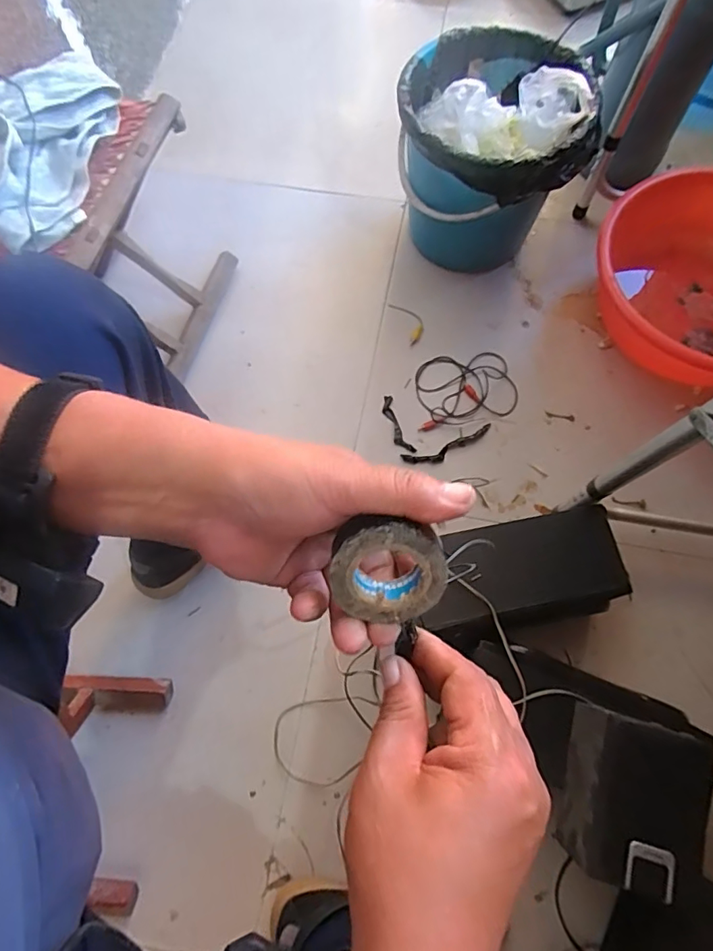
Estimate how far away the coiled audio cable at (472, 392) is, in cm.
85.4
